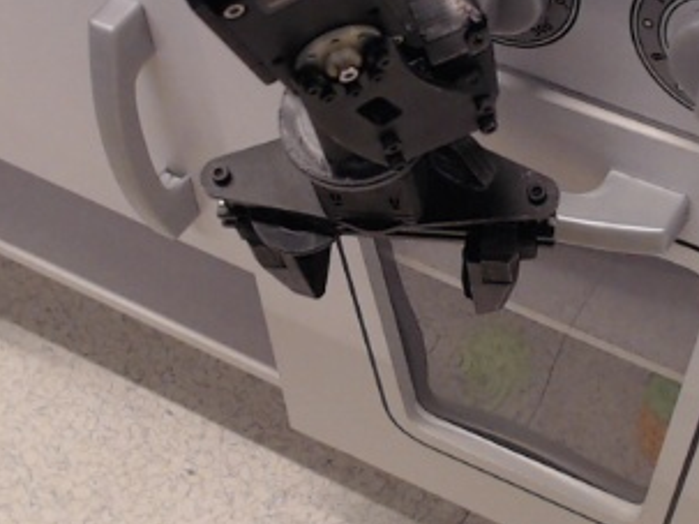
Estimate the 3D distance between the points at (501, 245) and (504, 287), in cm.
2.3
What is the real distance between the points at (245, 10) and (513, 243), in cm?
15.7
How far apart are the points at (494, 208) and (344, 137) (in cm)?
8.5
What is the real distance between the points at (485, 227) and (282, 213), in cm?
6.1
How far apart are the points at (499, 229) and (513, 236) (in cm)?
0.5
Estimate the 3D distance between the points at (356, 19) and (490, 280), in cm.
15.2
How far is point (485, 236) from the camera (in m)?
0.407
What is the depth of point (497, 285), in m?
0.422
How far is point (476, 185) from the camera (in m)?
0.399
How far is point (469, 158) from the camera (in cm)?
40.3
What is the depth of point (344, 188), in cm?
35.5
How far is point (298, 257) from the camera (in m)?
0.424
